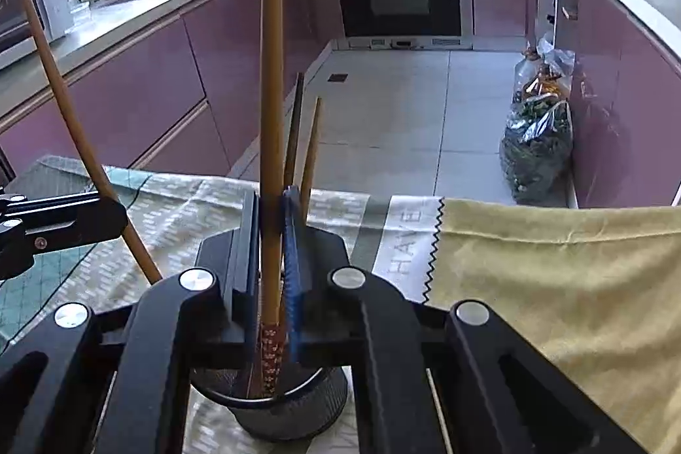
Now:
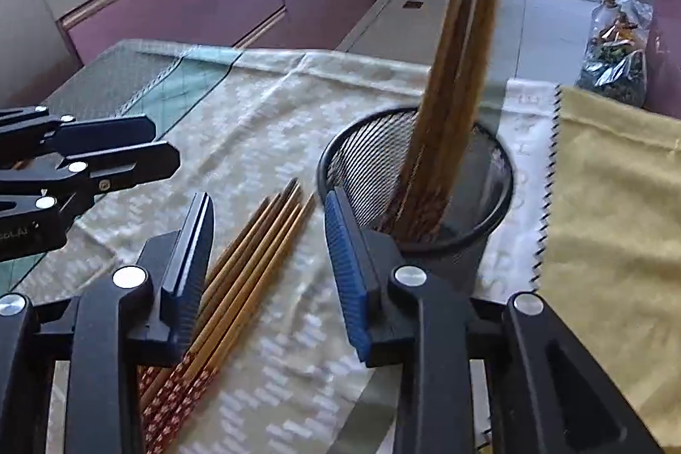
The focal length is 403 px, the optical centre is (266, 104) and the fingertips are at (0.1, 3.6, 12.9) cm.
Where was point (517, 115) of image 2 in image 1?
[397, 234]
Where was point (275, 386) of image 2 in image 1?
out of view
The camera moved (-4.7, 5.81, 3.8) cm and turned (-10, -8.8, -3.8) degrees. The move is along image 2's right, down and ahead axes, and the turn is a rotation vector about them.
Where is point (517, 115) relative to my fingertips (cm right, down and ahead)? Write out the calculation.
Same point in image 1: (397, 234)
Lens distortion: too large to triangulate
Estimated depth ≈ 29.1 cm
Right of the camera ≈ 21.0 cm
Down from the camera ≈ 0.9 cm
Offset = (right, down, depth) − fingertips = (21.0, 0.9, 29.1) − (0.1, 3.6, 12.9) = (20.9, -2.7, 16.2) cm
Between the fingers? no
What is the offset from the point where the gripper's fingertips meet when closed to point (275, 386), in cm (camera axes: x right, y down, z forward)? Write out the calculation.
Same point in image 1: out of view, so can't triangulate
Estimated depth ≈ 18.2 cm
Right of the camera ≈ 0.5 cm
Down from the camera ≈ 15.6 cm
Offset = (right, down, depth) − fingertips = (0.5, 15.6, 18.2) − (0.1, 3.6, 12.9) = (0.4, 12.0, 5.3) cm
Between the fingers? no
